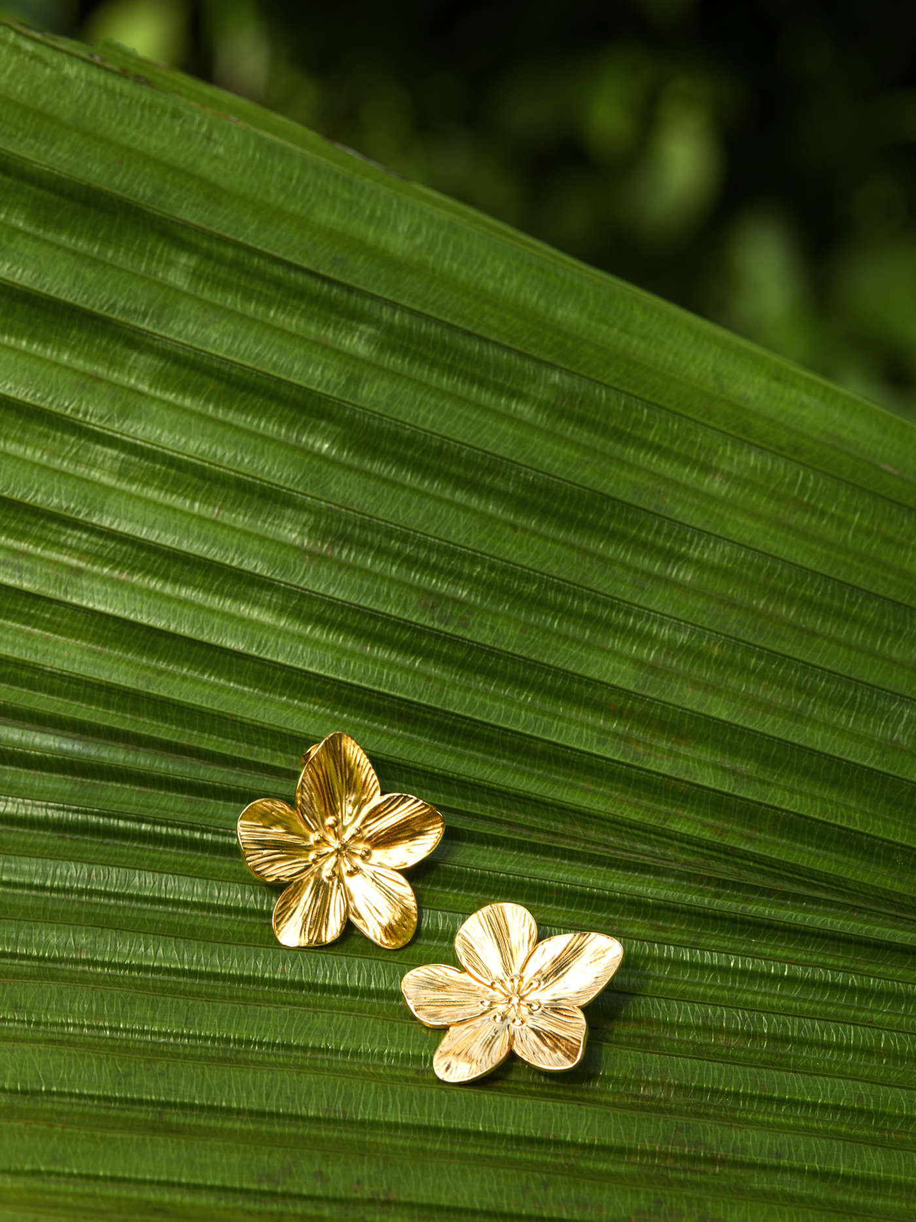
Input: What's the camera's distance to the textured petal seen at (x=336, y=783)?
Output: About 255 mm
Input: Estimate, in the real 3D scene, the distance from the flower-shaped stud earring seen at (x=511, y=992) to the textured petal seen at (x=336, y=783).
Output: About 44 mm
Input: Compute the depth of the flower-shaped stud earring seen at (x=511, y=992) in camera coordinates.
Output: About 242 mm
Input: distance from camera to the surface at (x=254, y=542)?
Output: About 260 mm
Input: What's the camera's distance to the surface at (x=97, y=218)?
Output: About 250 mm
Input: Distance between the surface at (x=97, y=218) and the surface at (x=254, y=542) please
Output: About 59 mm
